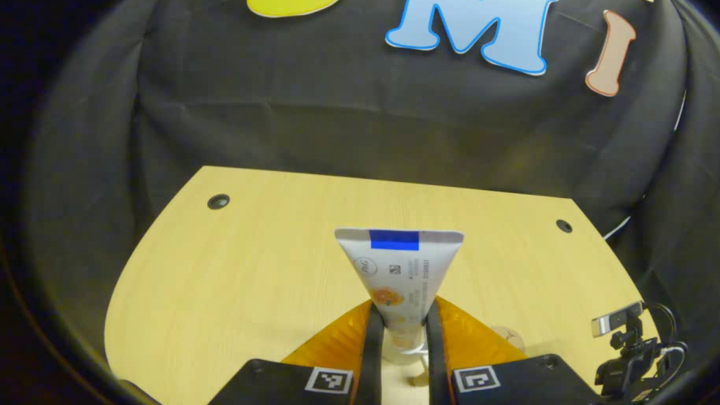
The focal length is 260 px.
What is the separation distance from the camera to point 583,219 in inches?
21.92

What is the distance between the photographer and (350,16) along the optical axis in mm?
422

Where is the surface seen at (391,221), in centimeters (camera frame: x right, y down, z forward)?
(6.6, 4.6, 52.1)

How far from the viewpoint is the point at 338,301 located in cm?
36.3

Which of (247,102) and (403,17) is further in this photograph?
(247,102)

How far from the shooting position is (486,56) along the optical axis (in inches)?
16.70

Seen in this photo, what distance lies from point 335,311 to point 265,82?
1.949ft

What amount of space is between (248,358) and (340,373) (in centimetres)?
31.1

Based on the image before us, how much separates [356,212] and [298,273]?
0.200 metres

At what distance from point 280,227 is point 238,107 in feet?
1.307

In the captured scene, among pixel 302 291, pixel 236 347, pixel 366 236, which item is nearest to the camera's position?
pixel 366 236

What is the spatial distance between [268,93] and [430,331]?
65.5 cm

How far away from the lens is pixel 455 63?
461 mm

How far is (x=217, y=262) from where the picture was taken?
0.395m

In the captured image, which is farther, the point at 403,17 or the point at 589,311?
the point at 403,17

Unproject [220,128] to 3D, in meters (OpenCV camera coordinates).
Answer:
(-0.416, -0.236, 0.624)

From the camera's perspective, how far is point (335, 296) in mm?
370

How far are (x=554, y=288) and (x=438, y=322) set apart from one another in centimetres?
45.3

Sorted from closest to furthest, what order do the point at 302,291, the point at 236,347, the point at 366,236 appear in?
the point at 366,236
the point at 236,347
the point at 302,291

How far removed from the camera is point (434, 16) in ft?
1.302

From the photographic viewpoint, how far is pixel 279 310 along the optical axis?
34.0 cm

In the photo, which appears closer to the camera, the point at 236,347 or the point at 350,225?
the point at 236,347

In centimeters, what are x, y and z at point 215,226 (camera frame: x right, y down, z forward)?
(-30.6, 5.7, 46.6)
